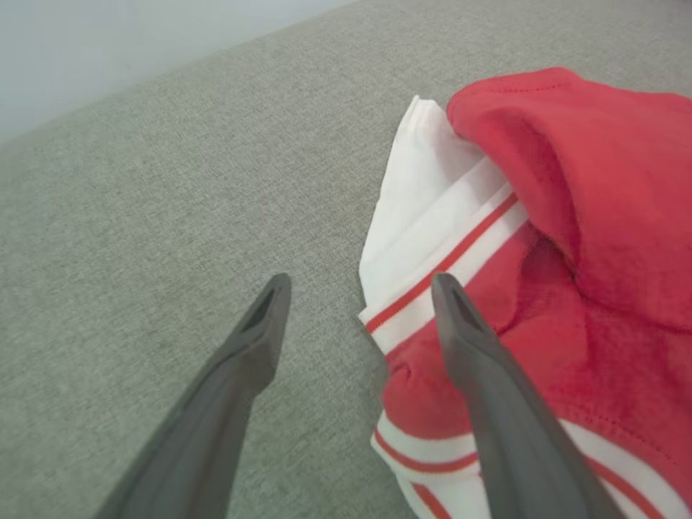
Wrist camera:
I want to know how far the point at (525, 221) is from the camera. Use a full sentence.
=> The distance from the camera to the point at (525, 221) is 5.0 inches.
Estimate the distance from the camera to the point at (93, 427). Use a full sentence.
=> Looking through the camera, the point at (93, 427) is about 4.5 inches away.
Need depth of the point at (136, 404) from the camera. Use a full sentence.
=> The distance between the lens and the point at (136, 404) is 4.7 inches.
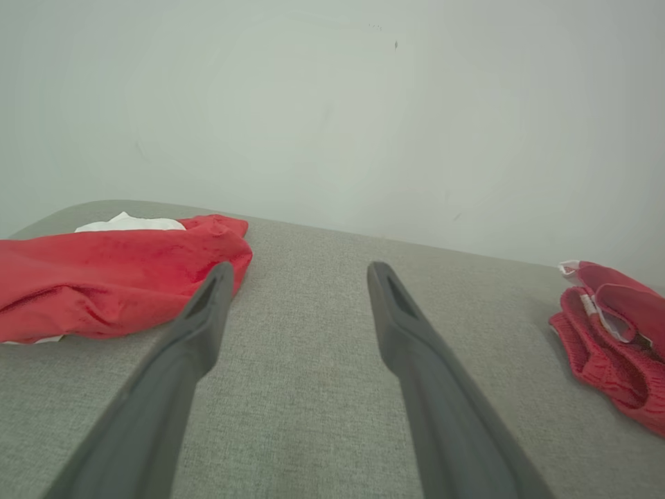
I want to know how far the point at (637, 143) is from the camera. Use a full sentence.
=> The distance from the camera to the point at (637, 143) is 23.4 inches.
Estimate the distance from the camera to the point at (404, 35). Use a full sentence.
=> Looking through the camera, the point at (404, 35) is about 20.5 inches away.
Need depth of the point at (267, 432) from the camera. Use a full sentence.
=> The distance between the lens and the point at (267, 432) is 7.5 inches.
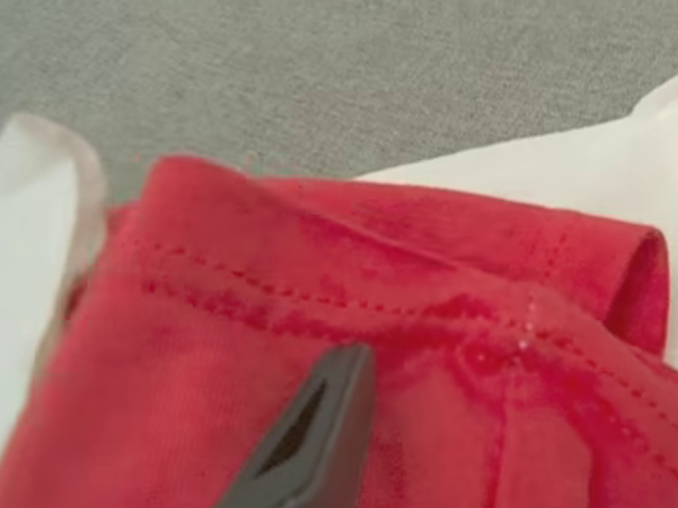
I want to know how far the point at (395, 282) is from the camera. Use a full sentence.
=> The distance from the camera to the point at (395, 282) is 5.1 inches.
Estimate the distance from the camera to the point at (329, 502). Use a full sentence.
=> Looking through the camera, the point at (329, 502) is about 3.6 inches away.
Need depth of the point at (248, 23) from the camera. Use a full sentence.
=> The distance between the lens and the point at (248, 23) is 11.3 inches.
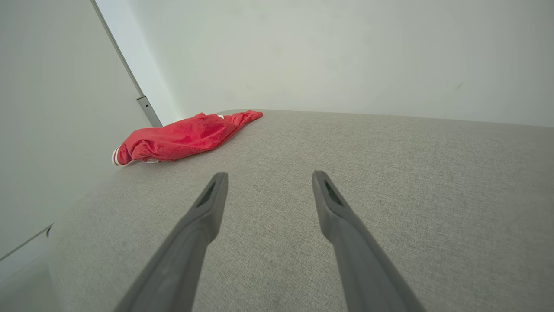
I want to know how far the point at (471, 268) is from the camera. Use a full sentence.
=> The distance from the camera to the point at (471, 268) is 5.4 inches.
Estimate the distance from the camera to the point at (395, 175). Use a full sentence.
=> Looking through the camera, the point at (395, 175) is about 8.8 inches away.
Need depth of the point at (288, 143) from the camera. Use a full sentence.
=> The distance between the lens and the point at (288, 143) is 13.4 inches.
